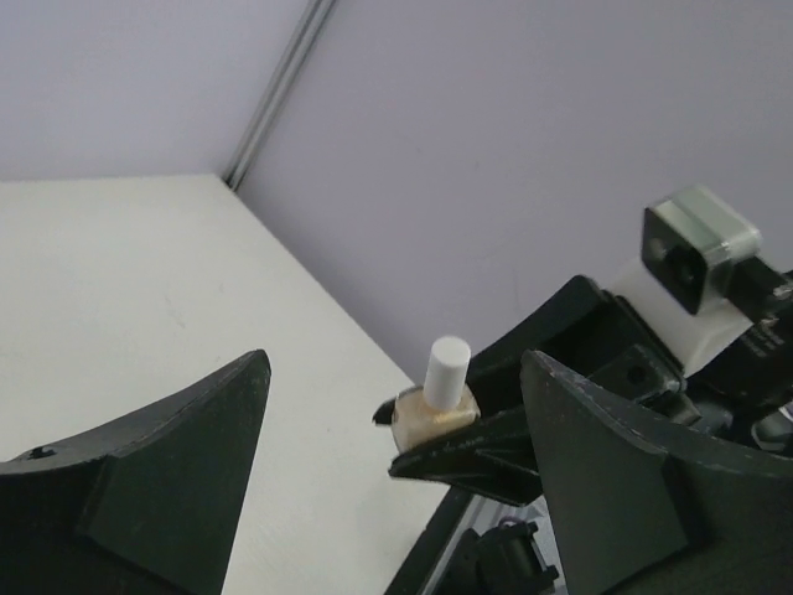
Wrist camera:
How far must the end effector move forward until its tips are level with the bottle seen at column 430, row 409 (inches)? Roughly 0.6 inches
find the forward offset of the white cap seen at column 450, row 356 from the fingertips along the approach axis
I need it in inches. Roughly 0.9 inches
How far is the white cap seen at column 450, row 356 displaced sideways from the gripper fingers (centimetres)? 2.2 centimetres to the right
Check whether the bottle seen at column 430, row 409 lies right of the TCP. Yes
